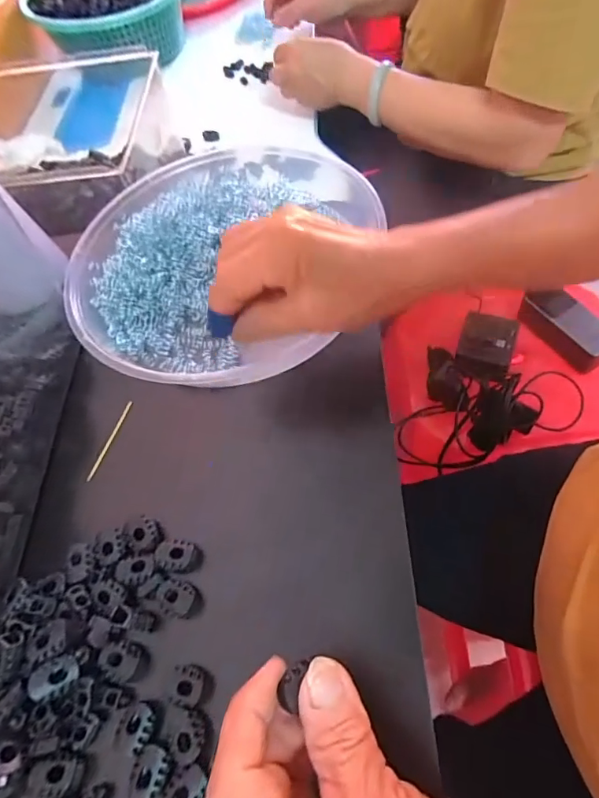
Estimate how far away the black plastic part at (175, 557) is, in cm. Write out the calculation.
Endpoints: (154, 556), (203, 556)
Physical size: about 2.8 cm
Size in the image = 203 - 154 = 49 px
Focal length: about 460 px
Distance from the camera = focal length * physical size / size in the image = 460 * 2.8 / 49 = 26.3 cm
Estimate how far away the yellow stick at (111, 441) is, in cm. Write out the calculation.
Endpoints: (131, 401), (87, 482)
Physical size: about 6.2 cm
Size in the image = sqrt((131 - 87)^2 + (482 - 401)^2) = 92 px
Distance from the camera = focal length * physical size / size in the image = 460 * 6.2 / 92 = 31.0 cm
